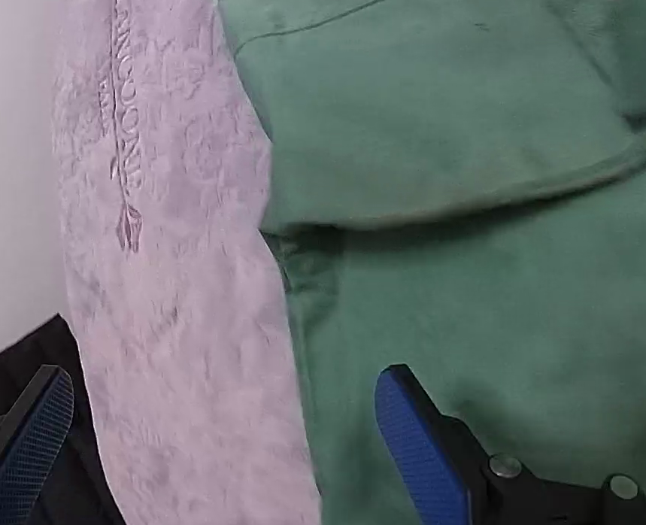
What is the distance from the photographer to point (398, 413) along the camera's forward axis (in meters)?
0.108

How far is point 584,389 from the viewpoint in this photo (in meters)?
0.128

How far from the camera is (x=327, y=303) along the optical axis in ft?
0.703

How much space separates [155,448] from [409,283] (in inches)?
12.24

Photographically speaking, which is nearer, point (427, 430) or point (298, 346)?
point (427, 430)

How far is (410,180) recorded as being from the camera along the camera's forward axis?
0.554 ft

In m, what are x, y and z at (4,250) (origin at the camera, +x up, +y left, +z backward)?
(0.026, 0.807, -0.978)

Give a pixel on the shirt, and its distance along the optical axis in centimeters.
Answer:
(571, 264), 13.2 centimeters

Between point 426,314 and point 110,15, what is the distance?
0.415 metres

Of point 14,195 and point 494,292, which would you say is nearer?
point 494,292

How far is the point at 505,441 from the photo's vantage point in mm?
148

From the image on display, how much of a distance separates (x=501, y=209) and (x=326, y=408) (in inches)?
4.92

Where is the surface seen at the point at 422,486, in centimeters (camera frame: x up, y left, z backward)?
(-4.8, -2.4, -9.1)

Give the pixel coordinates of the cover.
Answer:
(158, 188)

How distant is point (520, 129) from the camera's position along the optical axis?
13.5 centimetres

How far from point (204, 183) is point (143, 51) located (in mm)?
155

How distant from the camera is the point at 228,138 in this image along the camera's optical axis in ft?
0.865

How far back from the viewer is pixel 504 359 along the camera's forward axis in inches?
5.95

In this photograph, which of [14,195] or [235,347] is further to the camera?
[14,195]
